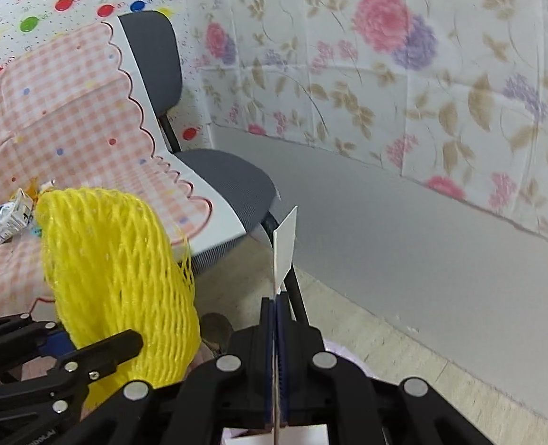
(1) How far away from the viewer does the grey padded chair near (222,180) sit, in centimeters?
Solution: 39 cm.
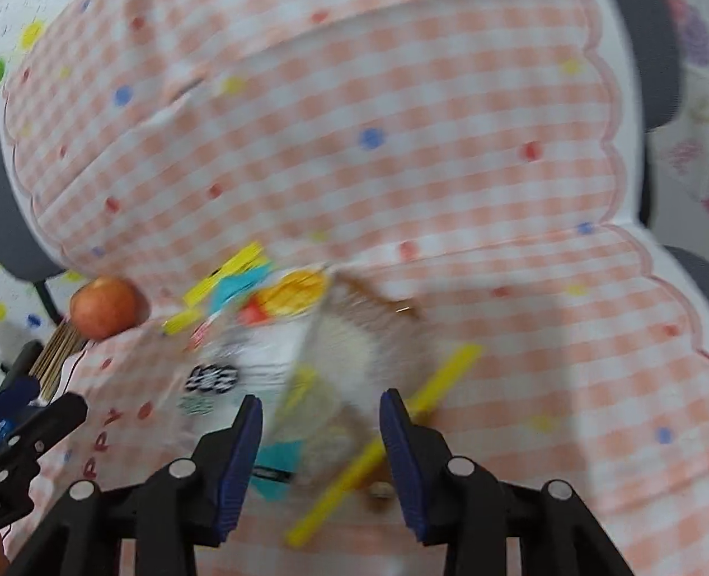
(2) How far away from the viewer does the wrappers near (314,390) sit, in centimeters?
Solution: 16 cm.
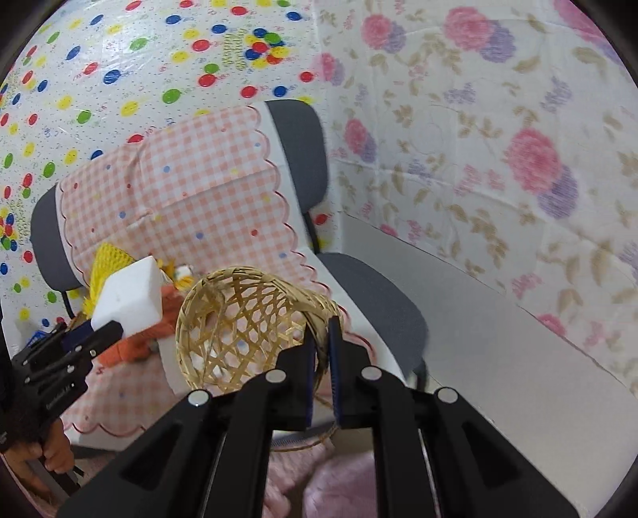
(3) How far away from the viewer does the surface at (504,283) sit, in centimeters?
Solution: 39 cm.
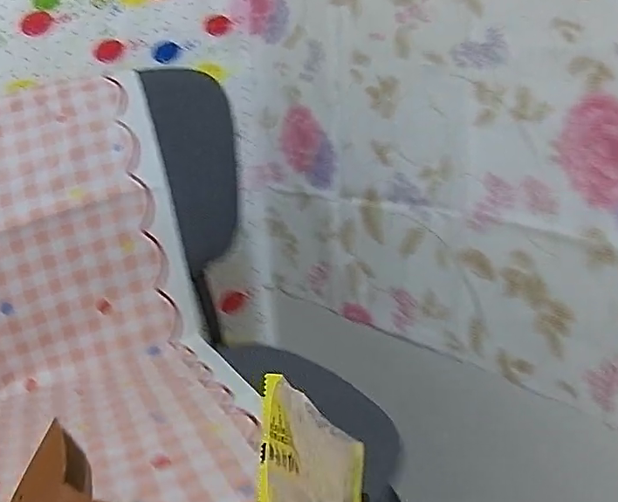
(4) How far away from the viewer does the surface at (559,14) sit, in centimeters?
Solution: 46 cm.
